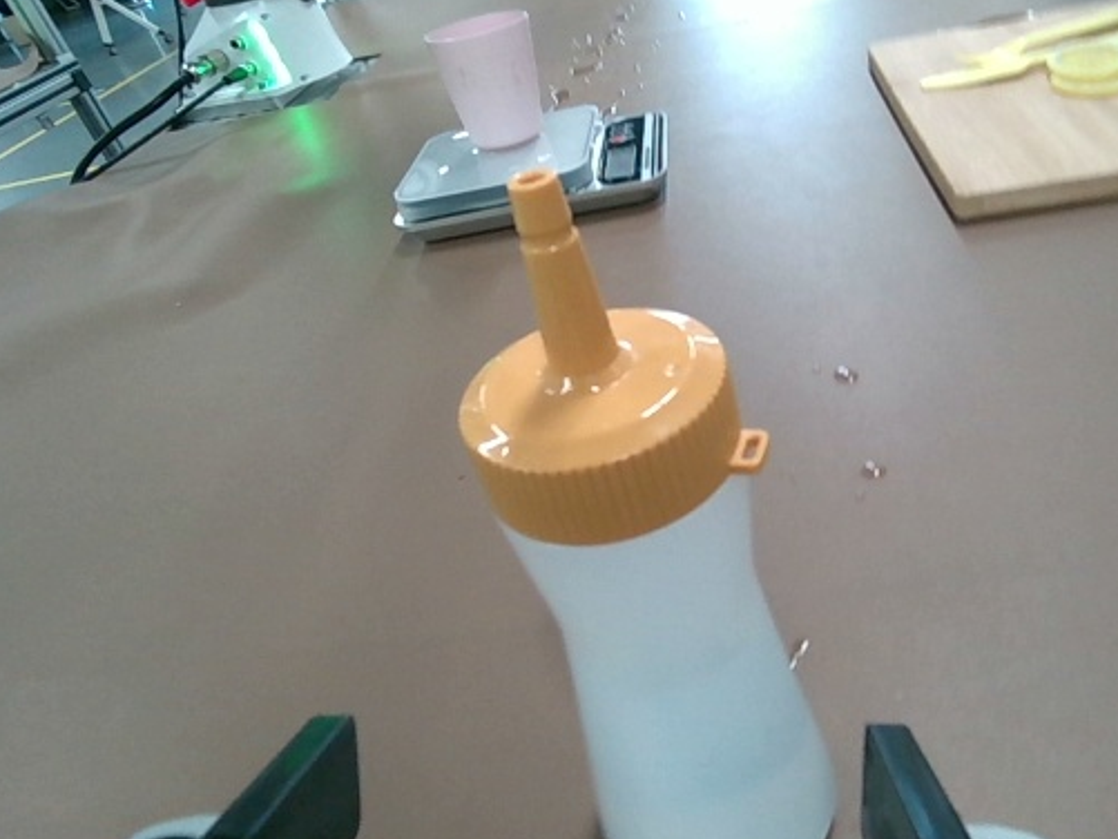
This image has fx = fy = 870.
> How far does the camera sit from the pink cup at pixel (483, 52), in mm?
Maybe 601 mm.
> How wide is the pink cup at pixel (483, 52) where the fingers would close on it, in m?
It measures about 0.066 m.
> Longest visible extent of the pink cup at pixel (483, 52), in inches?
close to 3.8 in
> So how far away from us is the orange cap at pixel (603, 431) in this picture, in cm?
I'd estimate 14.9 cm.
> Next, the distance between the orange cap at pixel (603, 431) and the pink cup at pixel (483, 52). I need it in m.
Just about 0.537 m.
